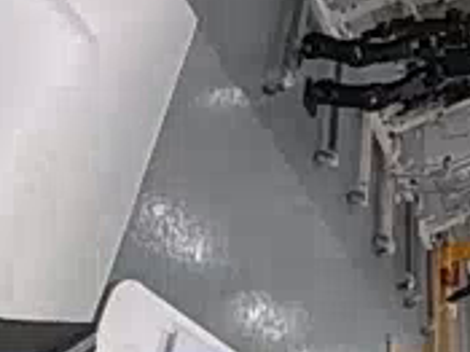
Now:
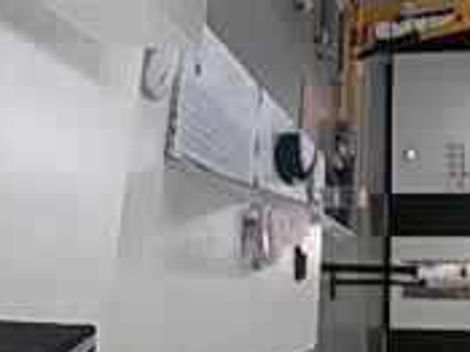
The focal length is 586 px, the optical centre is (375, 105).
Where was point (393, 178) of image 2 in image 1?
out of view
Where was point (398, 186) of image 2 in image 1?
out of view
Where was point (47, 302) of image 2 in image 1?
out of view
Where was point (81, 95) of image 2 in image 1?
out of view
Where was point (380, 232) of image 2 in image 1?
out of view
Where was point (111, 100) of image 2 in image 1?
out of view
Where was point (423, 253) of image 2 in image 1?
out of view
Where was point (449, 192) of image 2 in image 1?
out of view
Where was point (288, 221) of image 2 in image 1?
out of view
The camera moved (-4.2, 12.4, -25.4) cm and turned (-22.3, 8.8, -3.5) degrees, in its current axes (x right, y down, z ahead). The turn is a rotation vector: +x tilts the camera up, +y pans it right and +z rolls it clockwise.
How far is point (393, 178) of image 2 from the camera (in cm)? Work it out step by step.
Same point in image 1: out of view, so can't triangulate
Estimated depth ≈ 885.2 cm
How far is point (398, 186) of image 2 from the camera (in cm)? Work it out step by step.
Same point in image 1: out of view, so can't triangulate
Estimated depth ≈ 882.1 cm
